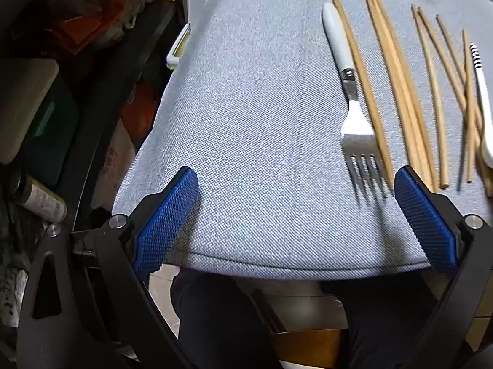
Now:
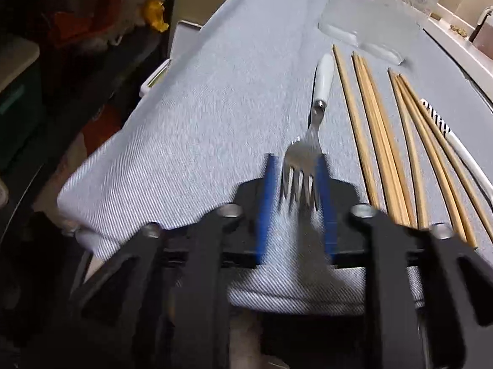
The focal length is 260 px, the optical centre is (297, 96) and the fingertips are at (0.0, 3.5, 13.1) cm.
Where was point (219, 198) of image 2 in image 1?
[249, 187]
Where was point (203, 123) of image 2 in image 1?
[221, 113]
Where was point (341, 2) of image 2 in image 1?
out of view
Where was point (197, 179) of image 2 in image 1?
[226, 173]
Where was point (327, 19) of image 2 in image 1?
out of view
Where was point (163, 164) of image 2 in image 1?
[191, 164]
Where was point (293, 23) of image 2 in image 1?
out of view
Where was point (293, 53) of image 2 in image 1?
[302, 6]
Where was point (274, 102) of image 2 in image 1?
[288, 70]
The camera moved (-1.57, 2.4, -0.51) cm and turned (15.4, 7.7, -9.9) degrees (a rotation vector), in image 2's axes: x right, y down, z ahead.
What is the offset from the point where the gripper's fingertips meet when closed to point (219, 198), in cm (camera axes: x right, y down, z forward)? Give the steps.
In image 1: (249, 187)
Lens distortion: large, but it has little effect on this depth
Without the rotation = (249, 187) rotated by (-15.4, -7.7, 9.9) degrees = (177, 266)
Parallax in y = 266 − 198 = 68 px
Pixels from centre = 266 − 96 = 170 px
Depth = (focal length × move down − pixels from centre × move ahead) ÷ parallax = (260 × 2.4 − 170 × (-0.51)) ÷ 68 = (624 − (-86.7)) ÷ 68 = 710.7 ÷ 68 = 10.5 cm
Right of the camera ≈ -3.4 cm
Down from the camera ≈ 4.5 cm
Offset = (right, down, depth) − fingertips = (-3.4, 4.5, 10.5) − (0.0, 3.5, 13.1) = (-3.4, 1.0, -2.6) cm
Between the fingers? maybe
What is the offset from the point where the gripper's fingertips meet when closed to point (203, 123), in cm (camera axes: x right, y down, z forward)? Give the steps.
In image 1: (221, 113)
Lens distortion: small
Without the rotation = (221, 113) rotated by (-15.4, -7.7, 9.9) degrees = (168, 170)
Parallax in y = 170 − 123 = 47 px
Pixels from centre = 170 − 96 = 74 px
Depth = (focal length × move down − pixels from centre × move ahead) ÷ parallax = (260 × 2.4 − 74 × (-0.51)) ÷ 47 = (624 − (-37.74)) ÷ 47 = 661.74 ÷ 47 = 14.1 cm
Right of the camera ≈ -5.4 cm
Down from the camera ≈ 1.5 cm
Offset = (right, down, depth) − fingertips = (-5.4, 1.5, 14.1) − (0.0, 3.5, 13.1) = (-5.4, -2.0, 1.0) cm
Between the fingers? no
